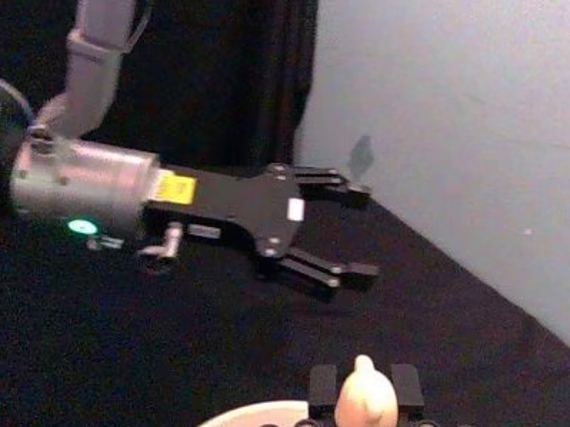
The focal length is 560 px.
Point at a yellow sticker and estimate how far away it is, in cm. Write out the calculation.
Position in the image: (176, 189)
Opposite edges: (157, 185), (194, 192)
Size in the image = √((194 − 157)² + (192 − 185)²) = 38 px
Real size ≈ 2.3 cm
Distance from the camera = focal length × real size / size in the image = 560 × 2.3 / 38 = 33.9 cm
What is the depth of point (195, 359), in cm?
41.8
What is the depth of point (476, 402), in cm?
42.1
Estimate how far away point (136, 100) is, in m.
0.89
